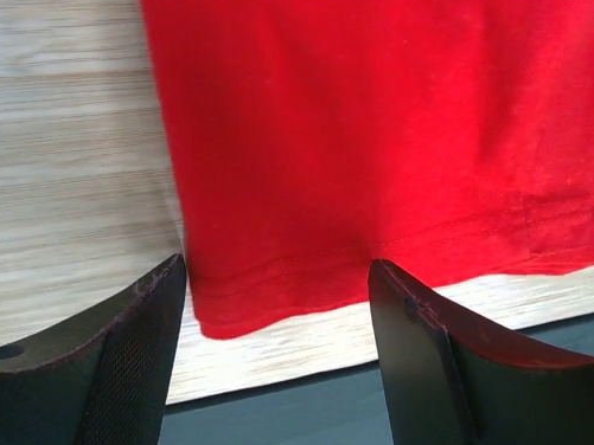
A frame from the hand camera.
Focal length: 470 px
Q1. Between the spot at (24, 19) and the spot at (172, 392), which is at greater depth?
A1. The more distant is the spot at (172, 392).

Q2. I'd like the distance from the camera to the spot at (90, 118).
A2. Close to 12.2 cm.

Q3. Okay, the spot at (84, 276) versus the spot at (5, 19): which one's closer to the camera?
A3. the spot at (5, 19)

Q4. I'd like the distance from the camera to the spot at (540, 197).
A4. Somewhere near 17.5 cm.

